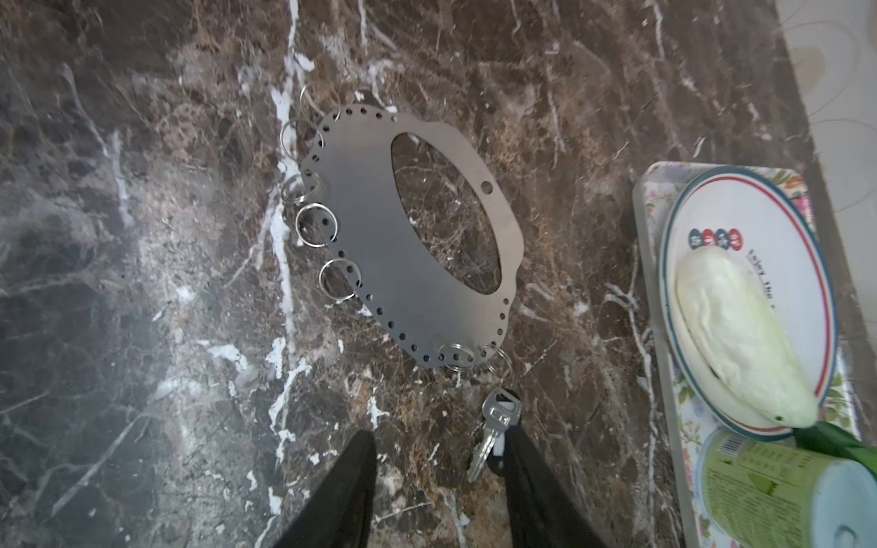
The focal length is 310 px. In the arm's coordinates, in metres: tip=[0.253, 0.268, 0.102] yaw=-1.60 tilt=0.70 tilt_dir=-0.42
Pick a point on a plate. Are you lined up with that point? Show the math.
Plate: at (732, 212)
Spot straight below the gripper: (391, 392)
Error right in the picture: about 0.286 m
Error up in the picture: about 0.131 m
Picture right, in the arm's axes = (cos(yaw), sin(yaw)) = (cos(-1.60), sin(-1.60)) = (-0.029, -1.000)
Picture up, in the arm's axes = (-sin(yaw), cos(yaw)) = (1.000, -0.029)
Move = error right * picture right + error up * picture up = 0.286 * (-0.029, -1.000) + 0.131 * (1.000, -0.029) = (0.123, -0.290) m
Goal = tip + move = (0.253, 0.268) + (0.123, -0.290) = (0.376, -0.022) m
Length of the move = sqrt(0.123^2 + (-0.290)^2) = 0.315 m
Lined up (within 0.02 m)? 0.315 >= 0.02, so no
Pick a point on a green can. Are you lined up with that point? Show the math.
Green can: at (781, 495)
Spot straight below the gripper: (391, 392)
Error right in the picture: about 0.237 m
Error up in the picture: about -0.058 m
Picture right, in the arm's axes = (cos(yaw), sin(yaw)) = (cos(-1.60), sin(-1.60)) = (-0.029, -1.000)
Picture up, in the arm's axes = (-sin(yaw), cos(yaw)) = (1.000, -0.029)
Move = error right * picture right + error up * picture up = 0.237 * (-0.029, -1.000) + (-0.058) * (1.000, -0.029) = (-0.065, -0.235) m
Goal = tip + move = (0.253, 0.268) + (-0.065, -0.235) = (0.188, 0.033) m
Length of the move = sqrt((-0.065)^2 + (-0.235)^2) = 0.244 m
Lined up (within 0.02 m)? 0.244 >= 0.02, so no
